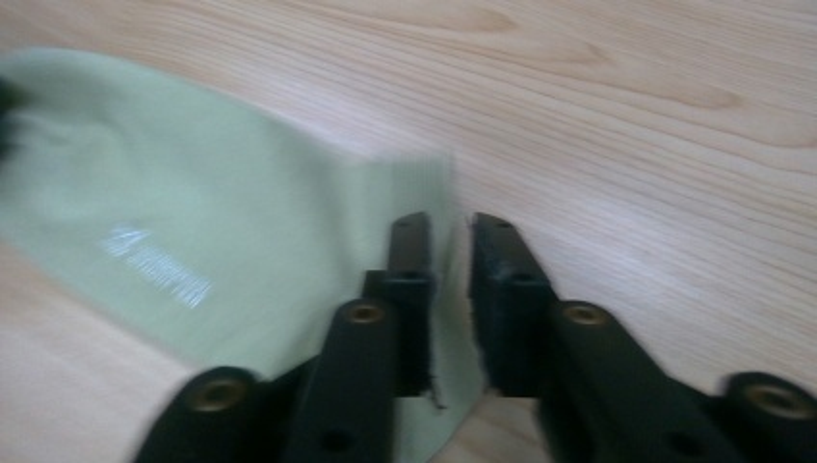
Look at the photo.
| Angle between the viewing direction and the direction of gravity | 15 degrees |
